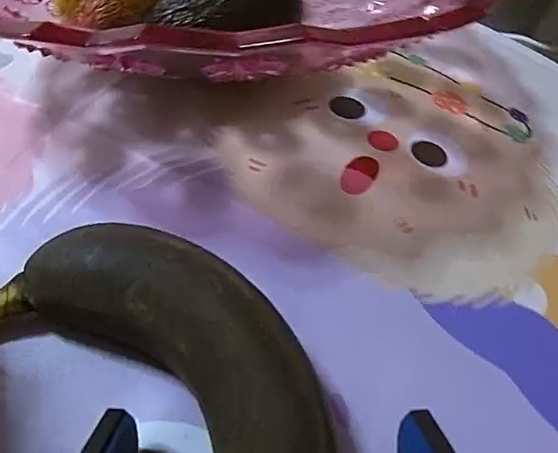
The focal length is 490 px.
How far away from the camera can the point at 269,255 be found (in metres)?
0.165

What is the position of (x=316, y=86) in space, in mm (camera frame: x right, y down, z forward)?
(19, -70, 233)

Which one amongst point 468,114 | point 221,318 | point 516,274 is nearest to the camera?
point 221,318

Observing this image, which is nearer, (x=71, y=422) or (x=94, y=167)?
(x=71, y=422)

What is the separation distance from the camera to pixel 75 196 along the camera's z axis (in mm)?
175

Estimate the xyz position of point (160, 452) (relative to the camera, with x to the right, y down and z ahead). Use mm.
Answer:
(-33, 61, 119)

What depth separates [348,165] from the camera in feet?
0.647

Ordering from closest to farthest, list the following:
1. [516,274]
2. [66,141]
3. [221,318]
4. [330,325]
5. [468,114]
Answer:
1. [221,318]
2. [330,325]
3. [516,274]
4. [66,141]
5. [468,114]

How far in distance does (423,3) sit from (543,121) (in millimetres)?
96

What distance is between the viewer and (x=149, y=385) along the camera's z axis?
0.131 m

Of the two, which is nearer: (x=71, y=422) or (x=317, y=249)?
(x=71, y=422)

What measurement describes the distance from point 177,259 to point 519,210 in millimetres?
149

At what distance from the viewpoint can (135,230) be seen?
0.138m

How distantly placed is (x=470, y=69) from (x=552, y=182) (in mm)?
94

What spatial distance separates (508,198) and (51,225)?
0.189 meters

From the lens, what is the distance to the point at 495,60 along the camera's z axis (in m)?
0.282

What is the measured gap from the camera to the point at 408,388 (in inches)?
5.43

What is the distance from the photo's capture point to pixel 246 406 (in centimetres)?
10.5

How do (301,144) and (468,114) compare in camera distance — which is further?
(468,114)

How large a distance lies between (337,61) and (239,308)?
0.099m

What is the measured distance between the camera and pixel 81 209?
0.560ft

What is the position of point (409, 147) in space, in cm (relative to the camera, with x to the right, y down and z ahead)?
(5.9, -3.6, 21.0)

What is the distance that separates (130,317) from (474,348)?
11.0 cm
